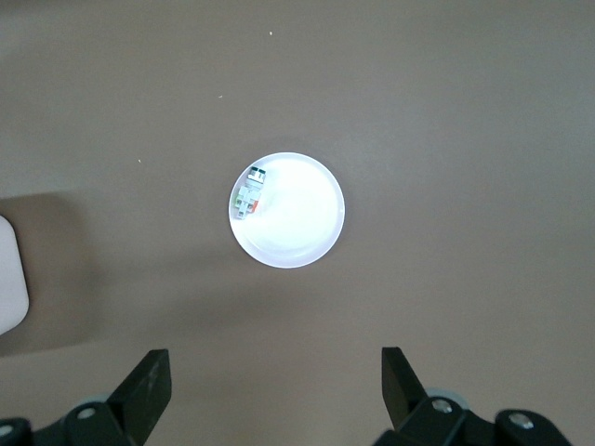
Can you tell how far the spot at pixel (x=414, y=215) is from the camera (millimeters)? Somewhere near 595 mm.
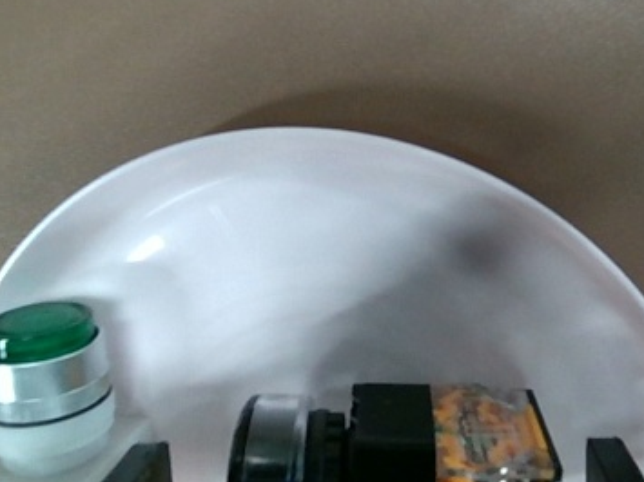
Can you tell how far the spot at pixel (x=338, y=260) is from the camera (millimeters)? Somewhere near 168 mm.
